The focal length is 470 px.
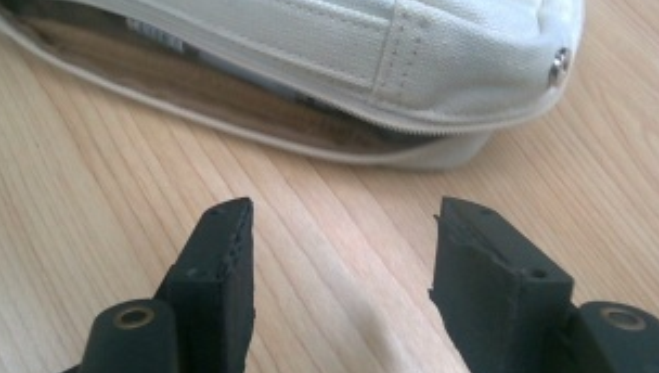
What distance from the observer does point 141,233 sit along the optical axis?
0.149m

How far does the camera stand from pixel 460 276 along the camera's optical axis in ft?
0.291

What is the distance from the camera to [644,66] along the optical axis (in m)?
0.193

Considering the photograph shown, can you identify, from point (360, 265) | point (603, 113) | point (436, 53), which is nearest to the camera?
point (436, 53)

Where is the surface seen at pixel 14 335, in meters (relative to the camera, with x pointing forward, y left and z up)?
(0.133, 0.094, -0.044)

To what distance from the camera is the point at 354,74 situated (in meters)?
0.134

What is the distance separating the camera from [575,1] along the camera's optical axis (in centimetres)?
14.8

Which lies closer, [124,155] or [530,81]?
[530,81]

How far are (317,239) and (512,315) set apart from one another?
0.282 feet

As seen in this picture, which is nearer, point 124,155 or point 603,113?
point 124,155

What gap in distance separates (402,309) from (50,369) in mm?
105

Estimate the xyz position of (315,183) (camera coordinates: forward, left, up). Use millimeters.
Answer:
(161, 5, 1)

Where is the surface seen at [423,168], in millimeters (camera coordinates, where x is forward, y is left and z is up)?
(166, -33, 6)

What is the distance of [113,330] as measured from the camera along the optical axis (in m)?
0.059

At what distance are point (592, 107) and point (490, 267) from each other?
0.134m

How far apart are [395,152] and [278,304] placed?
64mm

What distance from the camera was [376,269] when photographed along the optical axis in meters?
0.149

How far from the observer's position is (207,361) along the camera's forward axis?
68mm

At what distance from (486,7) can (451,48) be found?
14mm

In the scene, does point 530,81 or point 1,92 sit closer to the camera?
point 530,81

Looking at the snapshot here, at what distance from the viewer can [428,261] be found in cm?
15.2

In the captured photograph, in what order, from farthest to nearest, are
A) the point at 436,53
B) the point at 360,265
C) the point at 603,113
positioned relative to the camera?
the point at 603,113, the point at 360,265, the point at 436,53

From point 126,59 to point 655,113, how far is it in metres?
0.196
